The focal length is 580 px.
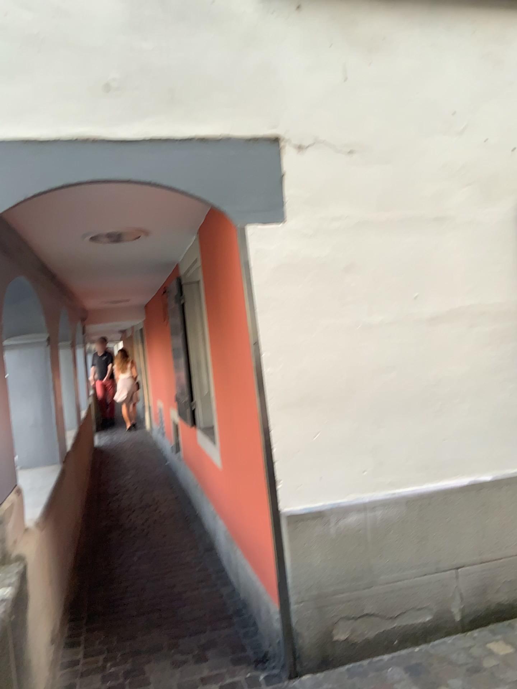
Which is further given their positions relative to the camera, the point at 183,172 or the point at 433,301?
the point at 433,301

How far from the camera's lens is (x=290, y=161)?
259 centimetres

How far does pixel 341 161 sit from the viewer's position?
264 centimetres

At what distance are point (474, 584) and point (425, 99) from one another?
2.30 m

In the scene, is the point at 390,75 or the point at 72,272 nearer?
the point at 390,75

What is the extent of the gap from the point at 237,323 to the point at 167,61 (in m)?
1.16

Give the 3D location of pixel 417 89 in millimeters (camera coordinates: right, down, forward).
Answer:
(744, -1196, 2715)

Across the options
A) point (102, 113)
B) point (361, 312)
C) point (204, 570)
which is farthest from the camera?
point (204, 570)

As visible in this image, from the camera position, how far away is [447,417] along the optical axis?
2736mm

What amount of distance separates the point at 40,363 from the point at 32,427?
486mm

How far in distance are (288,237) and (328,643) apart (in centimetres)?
180

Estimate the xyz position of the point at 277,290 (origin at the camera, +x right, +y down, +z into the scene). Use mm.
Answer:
(79, -230, 2561)

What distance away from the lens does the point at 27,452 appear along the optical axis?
13.4 ft

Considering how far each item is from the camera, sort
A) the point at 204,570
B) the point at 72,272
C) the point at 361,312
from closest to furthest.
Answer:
the point at 361,312, the point at 204,570, the point at 72,272

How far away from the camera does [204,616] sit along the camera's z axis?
3111mm

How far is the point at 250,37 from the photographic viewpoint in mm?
2527

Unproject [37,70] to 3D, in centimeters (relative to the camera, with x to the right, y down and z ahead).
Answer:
(-90, -110, 233)

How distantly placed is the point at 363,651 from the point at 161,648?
98 cm

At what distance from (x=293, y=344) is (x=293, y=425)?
36cm

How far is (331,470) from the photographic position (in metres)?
2.57

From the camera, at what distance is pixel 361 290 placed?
2652 millimetres

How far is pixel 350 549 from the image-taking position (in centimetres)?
256

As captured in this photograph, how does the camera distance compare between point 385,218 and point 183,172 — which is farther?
point 385,218
